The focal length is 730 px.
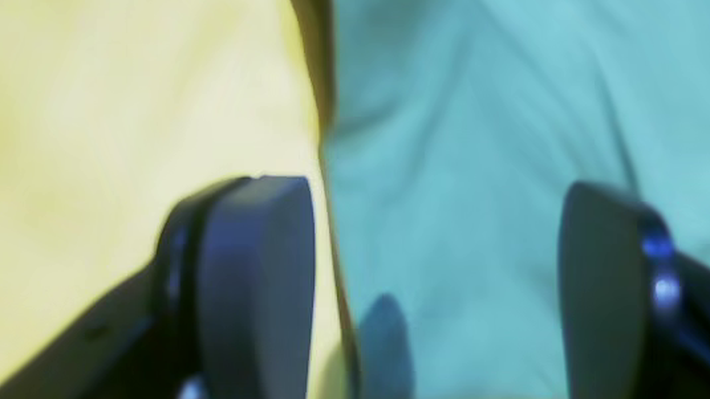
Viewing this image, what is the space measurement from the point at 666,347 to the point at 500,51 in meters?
0.145

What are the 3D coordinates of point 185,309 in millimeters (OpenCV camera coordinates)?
(-19, 12, 83)

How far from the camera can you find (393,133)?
0.610ft

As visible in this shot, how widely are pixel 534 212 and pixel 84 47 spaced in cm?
12.3

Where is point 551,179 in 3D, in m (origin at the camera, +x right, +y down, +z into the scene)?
(0.058, -0.006, 0.212)

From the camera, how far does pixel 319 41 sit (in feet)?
0.595

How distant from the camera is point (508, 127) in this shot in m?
0.208

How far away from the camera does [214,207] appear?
8.9 centimetres

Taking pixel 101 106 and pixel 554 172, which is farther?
pixel 554 172

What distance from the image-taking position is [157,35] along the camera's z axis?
0.162m

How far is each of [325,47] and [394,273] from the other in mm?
58

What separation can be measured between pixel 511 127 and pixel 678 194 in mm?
77

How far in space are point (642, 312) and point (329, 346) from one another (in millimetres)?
101

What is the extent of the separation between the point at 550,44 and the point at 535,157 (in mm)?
37

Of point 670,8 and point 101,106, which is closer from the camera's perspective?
point 101,106

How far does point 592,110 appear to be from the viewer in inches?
8.87

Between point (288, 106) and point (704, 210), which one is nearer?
point (288, 106)

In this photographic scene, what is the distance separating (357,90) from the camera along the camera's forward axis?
179 millimetres

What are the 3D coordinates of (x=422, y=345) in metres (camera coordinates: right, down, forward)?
(0.018, 0.037, 0.182)

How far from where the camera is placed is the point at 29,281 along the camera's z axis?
141 millimetres

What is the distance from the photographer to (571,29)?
0.741 ft
